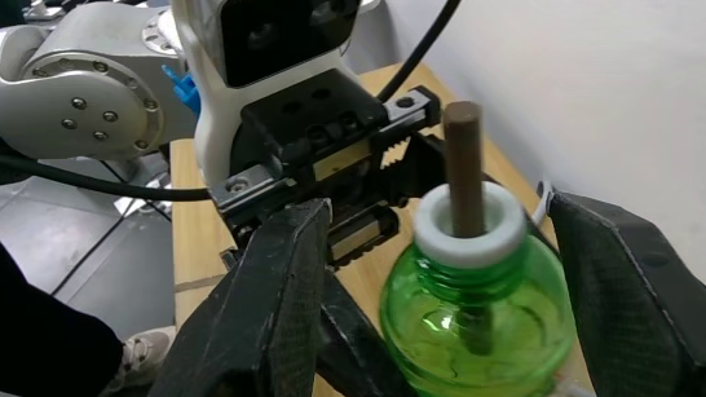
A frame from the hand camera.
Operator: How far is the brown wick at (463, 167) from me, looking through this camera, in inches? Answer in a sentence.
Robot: That's 3.8 inches.
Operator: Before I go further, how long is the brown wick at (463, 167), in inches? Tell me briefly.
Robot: Roughly 1.1 inches.
